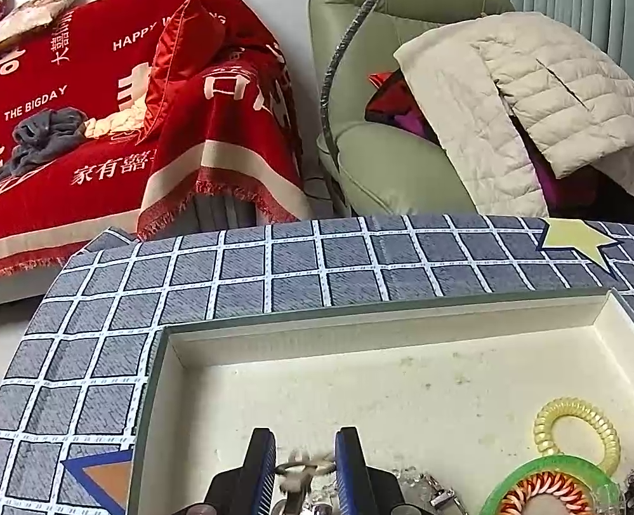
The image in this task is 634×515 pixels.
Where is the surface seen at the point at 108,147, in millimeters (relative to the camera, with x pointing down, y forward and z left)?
(-313, 900, 532)

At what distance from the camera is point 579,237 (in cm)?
32.8

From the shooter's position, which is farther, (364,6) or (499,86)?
(364,6)

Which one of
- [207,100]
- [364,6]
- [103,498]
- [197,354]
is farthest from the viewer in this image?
[207,100]

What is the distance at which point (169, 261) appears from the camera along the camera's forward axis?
0.31 meters

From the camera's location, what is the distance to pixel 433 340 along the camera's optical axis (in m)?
0.22

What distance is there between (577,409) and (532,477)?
0.06 m

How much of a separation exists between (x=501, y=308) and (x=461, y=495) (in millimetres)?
112

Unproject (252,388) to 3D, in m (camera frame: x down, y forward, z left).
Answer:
(0.069, 0.199, 0.035)

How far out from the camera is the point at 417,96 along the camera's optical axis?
26.18 inches

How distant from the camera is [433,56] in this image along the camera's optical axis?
2.159 feet

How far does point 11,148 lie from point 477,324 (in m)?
1.64

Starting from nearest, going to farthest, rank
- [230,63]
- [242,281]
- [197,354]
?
[197,354], [242,281], [230,63]

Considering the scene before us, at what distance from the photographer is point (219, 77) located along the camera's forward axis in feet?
2.32

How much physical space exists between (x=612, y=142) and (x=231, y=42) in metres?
1.15

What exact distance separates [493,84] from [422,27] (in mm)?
614

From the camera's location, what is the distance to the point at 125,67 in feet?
3.77

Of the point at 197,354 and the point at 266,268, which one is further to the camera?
the point at 266,268

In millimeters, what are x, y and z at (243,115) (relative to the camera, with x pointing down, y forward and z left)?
(-285, 729, 140)

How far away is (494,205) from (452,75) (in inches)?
10.35

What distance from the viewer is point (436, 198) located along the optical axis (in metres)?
0.54

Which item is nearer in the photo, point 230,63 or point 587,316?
point 587,316

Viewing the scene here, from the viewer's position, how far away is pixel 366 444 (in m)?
0.17
